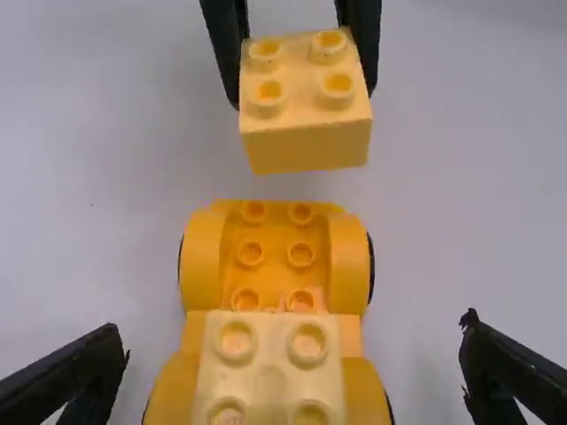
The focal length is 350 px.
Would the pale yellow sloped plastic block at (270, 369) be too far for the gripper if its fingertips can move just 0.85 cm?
Yes

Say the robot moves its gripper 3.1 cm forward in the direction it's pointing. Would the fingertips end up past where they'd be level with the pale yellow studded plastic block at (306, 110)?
Yes

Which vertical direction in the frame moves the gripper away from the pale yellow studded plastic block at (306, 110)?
down

